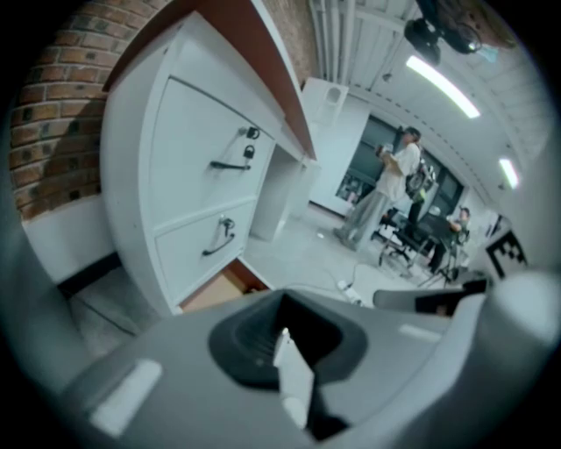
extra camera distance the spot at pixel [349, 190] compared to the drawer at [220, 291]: 8 ft
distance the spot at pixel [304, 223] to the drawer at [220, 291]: 5 ft
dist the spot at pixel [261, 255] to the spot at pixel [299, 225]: 3 ft
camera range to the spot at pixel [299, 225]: 5 ft
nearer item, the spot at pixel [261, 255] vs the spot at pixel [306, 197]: The spot at pixel [261, 255]
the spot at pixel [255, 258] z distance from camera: 3 ft
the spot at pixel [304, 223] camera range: 6 ft
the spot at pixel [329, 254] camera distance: 4 ft
